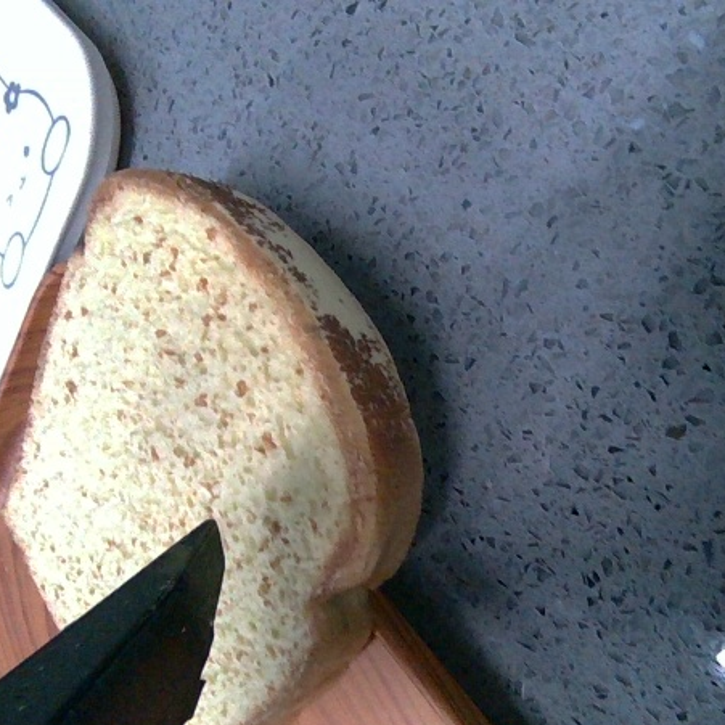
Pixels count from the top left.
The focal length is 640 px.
Wrist camera up/down from the gripper axis toward the slice at pixel (217, 381): up
the wooden tray at pixel (396, 714) alignment move from the gripper's centerline: 13 mm left and 60 mm down
lateral correction for the slice at pixel (217, 381): left
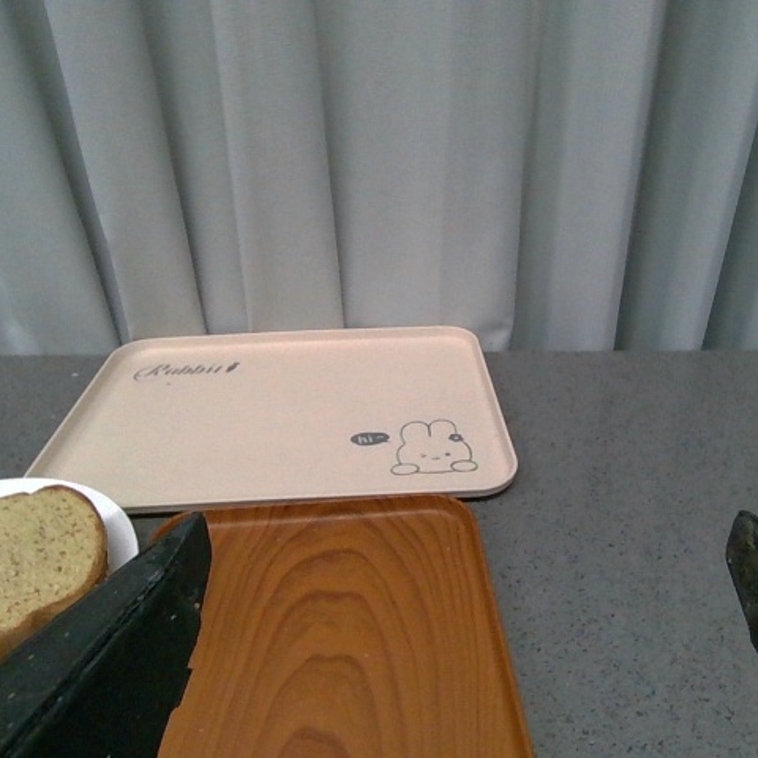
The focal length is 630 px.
Wrist camera up/down from the gripper axis toward the plate at pixel (122, 540): down
the wooden tray at pixel (352, 640) alignment move from the gripper's centerline: 39 mm left and 239 mm down
lateral correction for the plate at pixel (122, 540): left
